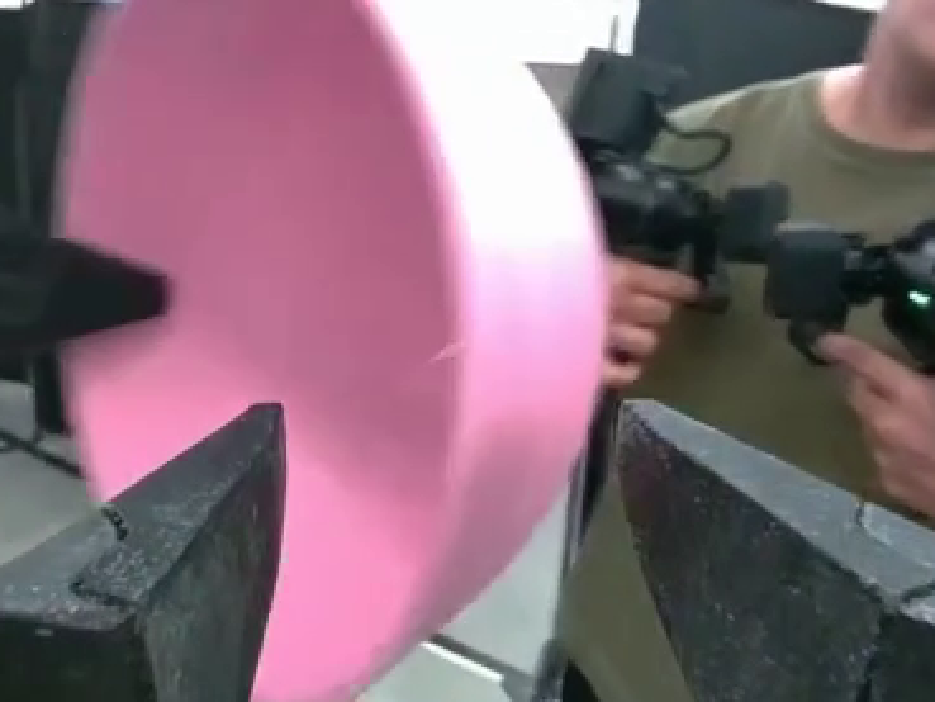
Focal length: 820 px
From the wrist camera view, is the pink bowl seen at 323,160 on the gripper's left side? yes
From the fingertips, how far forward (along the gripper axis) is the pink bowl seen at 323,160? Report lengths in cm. approximately 12.3 cm
